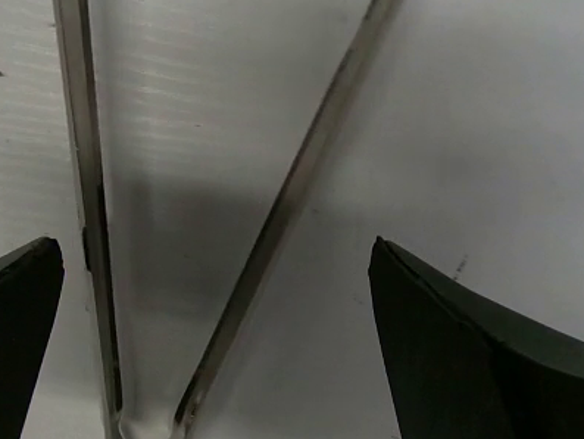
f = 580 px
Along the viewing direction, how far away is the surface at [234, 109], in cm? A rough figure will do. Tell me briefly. Seen from the camera, the surface at [234, 109] lies at a depth of 15 centimeters.
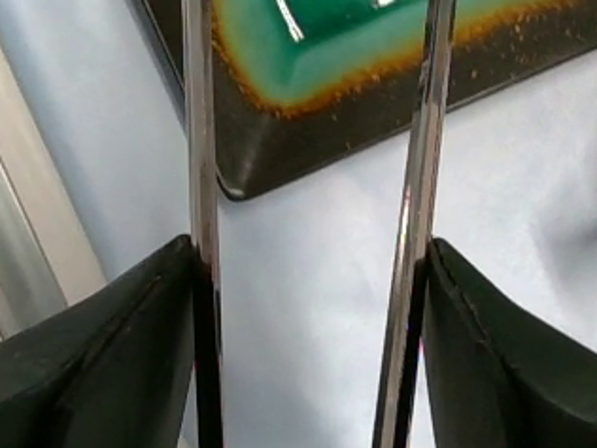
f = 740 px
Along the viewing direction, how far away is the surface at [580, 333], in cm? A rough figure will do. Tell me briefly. Seen from the camera, the surface at [580, 333] lies at a depth of 29 centimeters.
